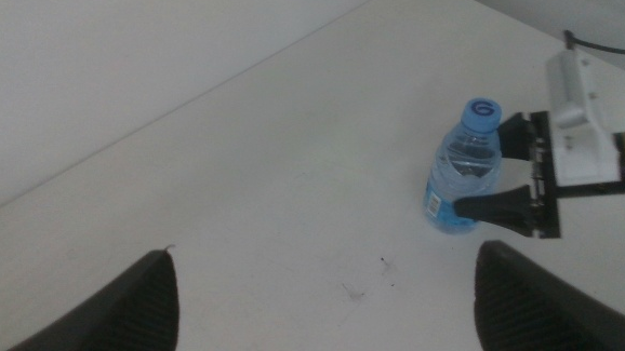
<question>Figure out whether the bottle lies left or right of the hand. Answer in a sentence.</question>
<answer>Pretty sure it's right.</answer>
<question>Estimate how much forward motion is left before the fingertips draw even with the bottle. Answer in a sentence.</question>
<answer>That'd be 31 centimetres.</answer>
